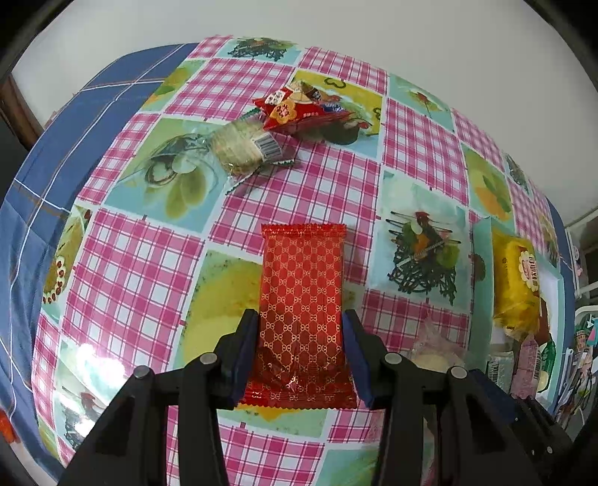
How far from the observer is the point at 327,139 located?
20.2cm

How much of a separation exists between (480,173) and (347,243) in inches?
9.75

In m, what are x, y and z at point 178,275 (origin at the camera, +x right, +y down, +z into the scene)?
(-0.086, 0.013, 0.149)

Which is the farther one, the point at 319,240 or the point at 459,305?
the point at 459,305

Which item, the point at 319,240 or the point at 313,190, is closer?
the point at 319,240

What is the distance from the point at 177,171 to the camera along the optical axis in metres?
0.173

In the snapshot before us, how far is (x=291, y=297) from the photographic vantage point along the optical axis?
11.6cm

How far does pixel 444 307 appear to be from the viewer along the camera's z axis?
0.567 ft

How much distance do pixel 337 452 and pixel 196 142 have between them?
293mm

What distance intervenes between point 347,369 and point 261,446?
0.306ft

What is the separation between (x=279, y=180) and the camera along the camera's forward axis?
183 millimetres

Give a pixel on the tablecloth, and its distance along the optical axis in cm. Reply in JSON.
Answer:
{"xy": [142, 261], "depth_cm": 14.8}

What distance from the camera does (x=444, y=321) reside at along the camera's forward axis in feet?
0.556

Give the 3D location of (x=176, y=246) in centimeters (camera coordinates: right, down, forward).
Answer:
(-9.1, -0.8, 15.5)

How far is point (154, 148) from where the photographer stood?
177 mm

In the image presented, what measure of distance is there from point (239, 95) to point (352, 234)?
0.647 feet

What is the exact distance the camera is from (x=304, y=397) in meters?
0.095

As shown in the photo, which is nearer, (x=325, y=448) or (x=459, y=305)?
(x=325, y=448)
